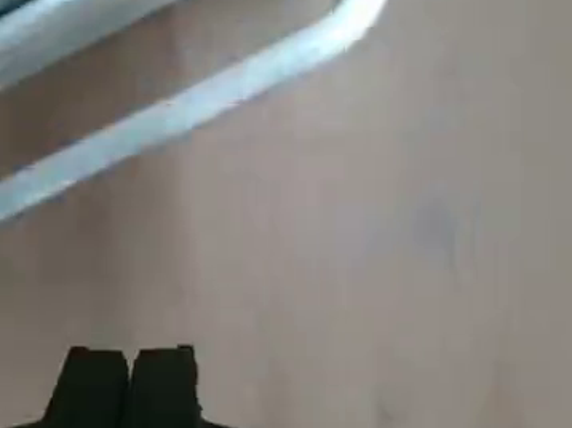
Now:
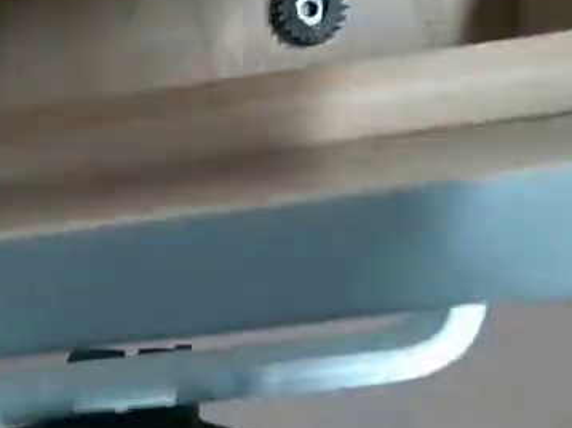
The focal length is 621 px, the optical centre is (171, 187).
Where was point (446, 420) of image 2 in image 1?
[471, 182]
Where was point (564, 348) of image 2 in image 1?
[565, 66]
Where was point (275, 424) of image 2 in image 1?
[300, 244]
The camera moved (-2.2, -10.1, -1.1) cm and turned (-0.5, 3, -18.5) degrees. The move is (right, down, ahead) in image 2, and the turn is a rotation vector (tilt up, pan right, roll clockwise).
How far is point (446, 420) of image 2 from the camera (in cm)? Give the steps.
In image 1: (471, 182)
Lens distortion: small
Without the rotation = (471, 182) rotated by (0.5, -3, 18.5) degrees = (420, 265)
Parallax in y = 265 - 420 = -155 px
Pixels from centre = 265 - 187 = 78 px
Depth = (focal length · move down - pixels from centre · move ahead) / parallax = (621 · (-10.1) - 78 · (-1.1)) / (-155) = (-6272.1 - (-85.8)) / (-155) = -6186.3 / (-155) = 39.9 cm
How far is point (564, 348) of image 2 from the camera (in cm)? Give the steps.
In image 1: (565, 66)
Lens distortion: too large to triangulate
Depth ≈ 38.2 cm
